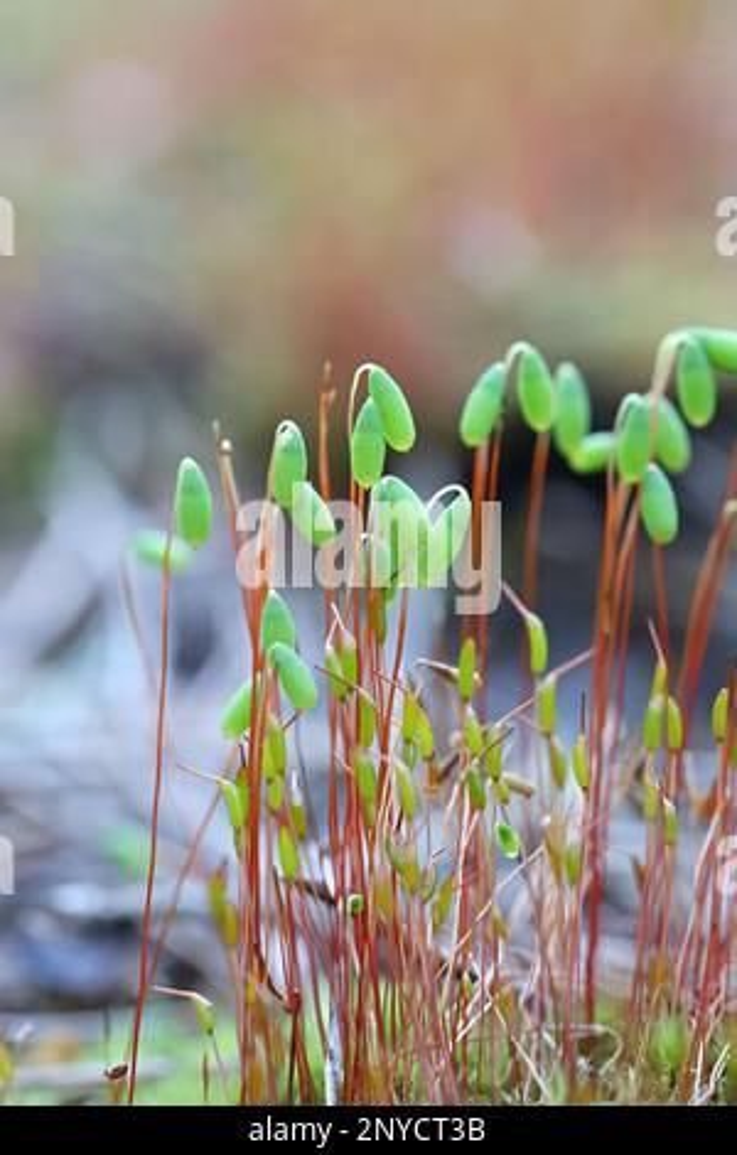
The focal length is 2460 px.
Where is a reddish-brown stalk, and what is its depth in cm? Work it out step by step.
Position in the image: (153, 824)
Endpoints: (128, 1104), (168, 534)
Size in pixels = √((168 - 128)² + (1104 - 534)²) = 571 px
Real size ≈ 1.8 cm
Distance = focal length × real size / size in pixels = 2460 × 1.8 / 571 = 7.8 cm
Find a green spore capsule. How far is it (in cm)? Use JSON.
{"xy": [401, 527], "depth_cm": 7.5}
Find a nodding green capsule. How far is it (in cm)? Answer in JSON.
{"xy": [448, 536], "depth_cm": 7.6}
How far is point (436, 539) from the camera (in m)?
0.08
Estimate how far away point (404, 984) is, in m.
0.08
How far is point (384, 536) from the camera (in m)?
0.07
